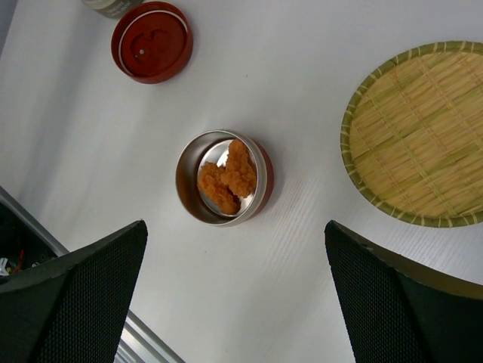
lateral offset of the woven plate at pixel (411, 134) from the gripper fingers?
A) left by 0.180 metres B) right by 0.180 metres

B)

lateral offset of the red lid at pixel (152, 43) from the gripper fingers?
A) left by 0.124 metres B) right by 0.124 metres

A)

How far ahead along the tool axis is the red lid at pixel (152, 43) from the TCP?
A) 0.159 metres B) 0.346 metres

B)

